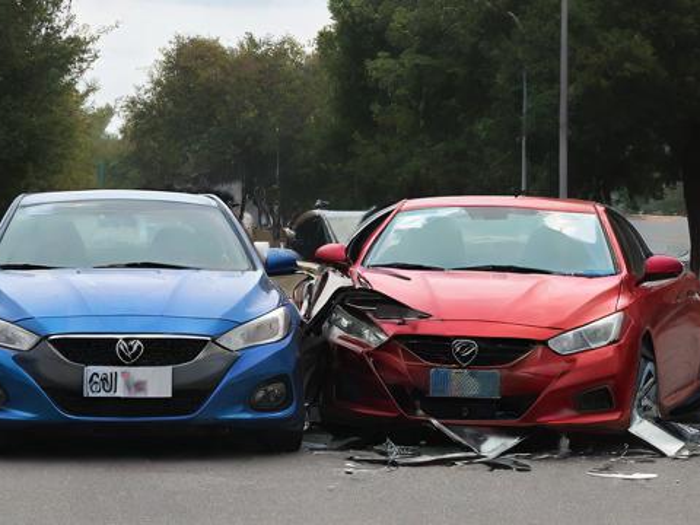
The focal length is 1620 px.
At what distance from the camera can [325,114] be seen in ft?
251

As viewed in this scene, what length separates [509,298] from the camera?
29.0 ft

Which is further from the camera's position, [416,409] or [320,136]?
[320,136]

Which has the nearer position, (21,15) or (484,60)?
(21,15)

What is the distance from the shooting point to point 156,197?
33.3ft

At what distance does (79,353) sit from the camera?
8.07m

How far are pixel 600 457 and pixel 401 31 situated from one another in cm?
5796

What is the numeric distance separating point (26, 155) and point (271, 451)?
31788 millimetres

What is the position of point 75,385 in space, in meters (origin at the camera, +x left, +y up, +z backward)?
(1.37, -0.61, -8.00)

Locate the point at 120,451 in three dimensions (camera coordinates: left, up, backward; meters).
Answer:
(1.23, -1.01, -8.59)

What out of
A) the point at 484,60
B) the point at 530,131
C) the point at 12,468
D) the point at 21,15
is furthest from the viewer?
the point at 484,60

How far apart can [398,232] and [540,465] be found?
7.70ft

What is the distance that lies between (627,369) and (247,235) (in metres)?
2.59

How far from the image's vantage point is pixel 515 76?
53273 millimetres

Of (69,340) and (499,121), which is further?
(499,121)

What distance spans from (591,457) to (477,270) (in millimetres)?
1477

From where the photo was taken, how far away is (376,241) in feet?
33.5

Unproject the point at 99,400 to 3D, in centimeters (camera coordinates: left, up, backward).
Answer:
(125, -69, -805)

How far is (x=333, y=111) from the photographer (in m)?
74.8

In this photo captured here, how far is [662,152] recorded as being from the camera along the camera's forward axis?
48634mm

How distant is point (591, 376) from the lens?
8525 mm

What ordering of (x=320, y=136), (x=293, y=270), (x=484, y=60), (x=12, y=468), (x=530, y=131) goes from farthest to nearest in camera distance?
(x=320, y=136), (x=484, y=60), (x=530, y=131), (x=293, y=270), (x=12, y=468)

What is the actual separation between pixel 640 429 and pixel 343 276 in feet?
7.16
